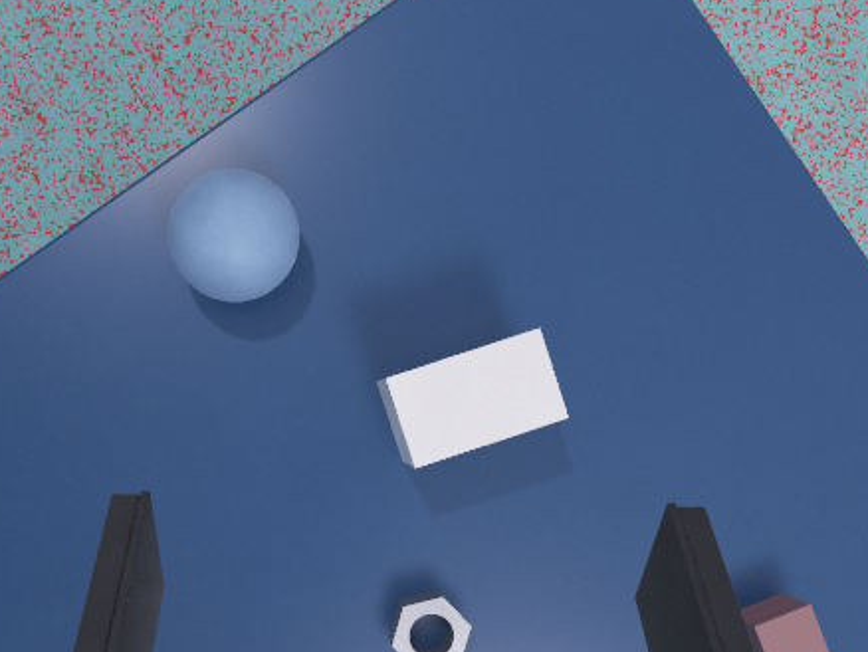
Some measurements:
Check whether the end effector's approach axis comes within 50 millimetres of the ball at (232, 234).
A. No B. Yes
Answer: A. No
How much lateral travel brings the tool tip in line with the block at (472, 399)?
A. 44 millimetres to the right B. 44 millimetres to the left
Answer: A. 44 millimetres to the right
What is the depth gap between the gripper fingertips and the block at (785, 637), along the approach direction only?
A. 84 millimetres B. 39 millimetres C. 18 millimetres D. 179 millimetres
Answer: D. 179 millimetres
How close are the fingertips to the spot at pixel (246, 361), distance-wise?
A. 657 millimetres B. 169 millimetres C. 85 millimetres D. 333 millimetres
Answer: D. 333 millimetres
